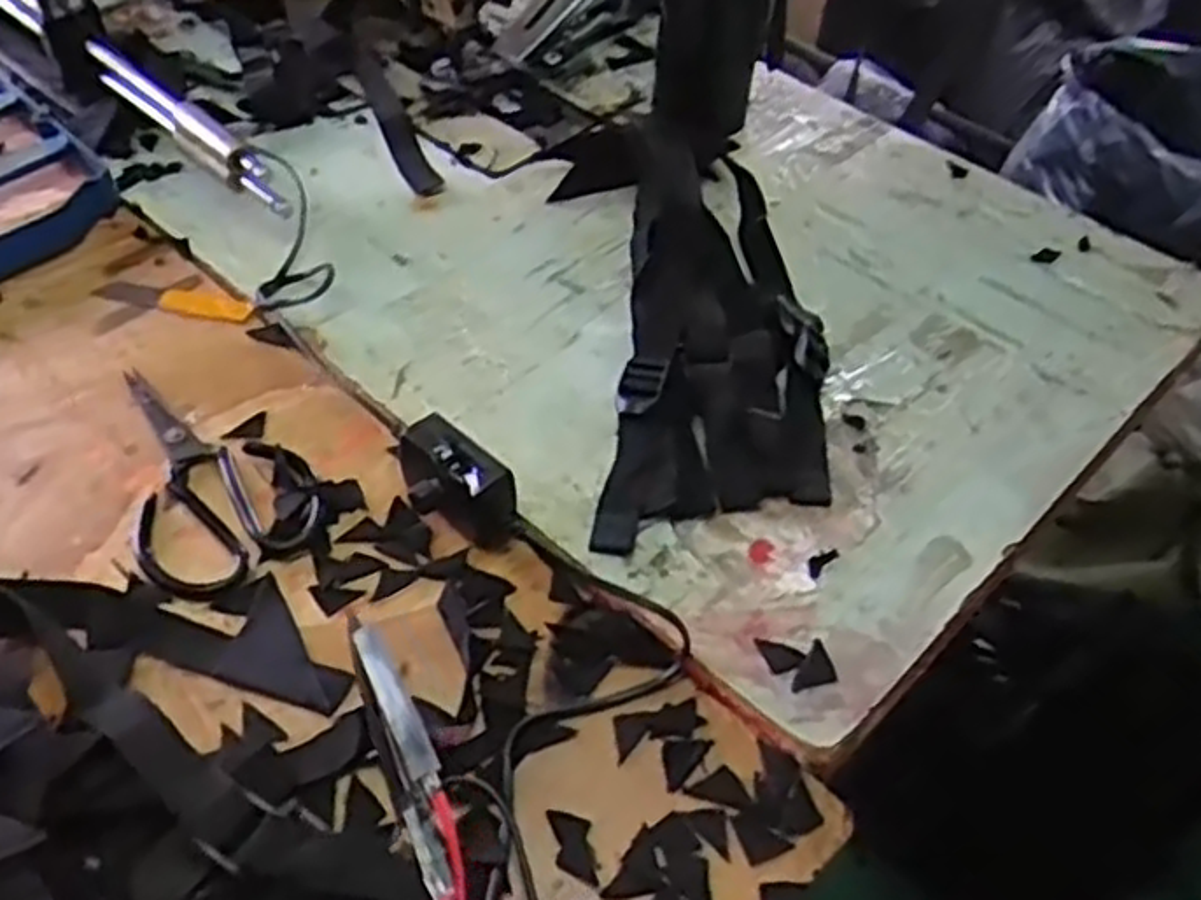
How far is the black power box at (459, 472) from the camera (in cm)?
59.9
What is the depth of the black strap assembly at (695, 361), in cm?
69.9
